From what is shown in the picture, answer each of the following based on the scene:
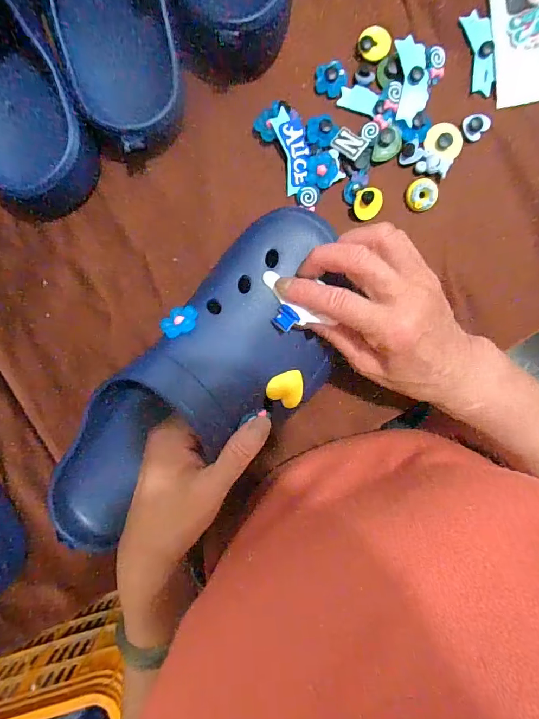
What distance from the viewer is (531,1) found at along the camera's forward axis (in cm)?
31.5

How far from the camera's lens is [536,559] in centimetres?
17.7

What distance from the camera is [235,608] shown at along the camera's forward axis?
230 mm

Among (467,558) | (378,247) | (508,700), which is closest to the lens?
(508,700)

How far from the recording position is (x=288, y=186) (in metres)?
0.333

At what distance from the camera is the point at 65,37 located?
291 mm

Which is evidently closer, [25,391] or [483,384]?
[483,384]

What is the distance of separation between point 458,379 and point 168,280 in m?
0.236

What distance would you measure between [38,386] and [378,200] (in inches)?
12.50

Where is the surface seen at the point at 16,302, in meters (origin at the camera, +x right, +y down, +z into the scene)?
(-0.212, -0.048, 0.344)

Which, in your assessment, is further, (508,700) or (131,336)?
(131,336)

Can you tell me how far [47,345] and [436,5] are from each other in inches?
16.56

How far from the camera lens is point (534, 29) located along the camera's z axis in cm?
31.7

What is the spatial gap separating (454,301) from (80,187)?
0.316m

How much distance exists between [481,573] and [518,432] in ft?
0.439

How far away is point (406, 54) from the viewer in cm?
31.4

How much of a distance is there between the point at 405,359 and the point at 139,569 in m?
0.214

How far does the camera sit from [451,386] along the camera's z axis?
264 millimetres

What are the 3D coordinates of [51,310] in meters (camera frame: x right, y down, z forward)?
(-0.183, -0.041, 0.346)

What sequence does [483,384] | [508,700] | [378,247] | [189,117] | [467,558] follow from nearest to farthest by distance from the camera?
[508,700] → [467,558] → [378,247] → [483,384] → [189,117]

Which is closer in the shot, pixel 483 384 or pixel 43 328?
pixel 483 384

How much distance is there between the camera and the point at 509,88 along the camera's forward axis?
1.068ft

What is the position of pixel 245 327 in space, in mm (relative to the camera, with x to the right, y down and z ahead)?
(-16, -21, 274)
